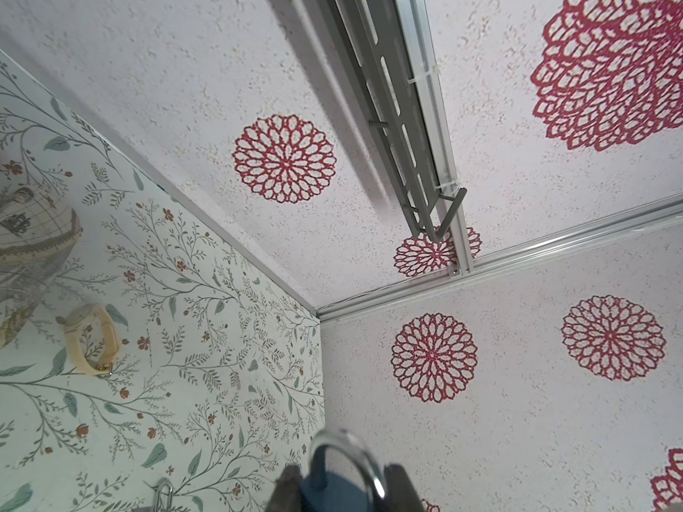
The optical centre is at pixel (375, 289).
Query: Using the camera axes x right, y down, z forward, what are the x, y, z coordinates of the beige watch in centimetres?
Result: (-25.9, 2.2, 34.5)
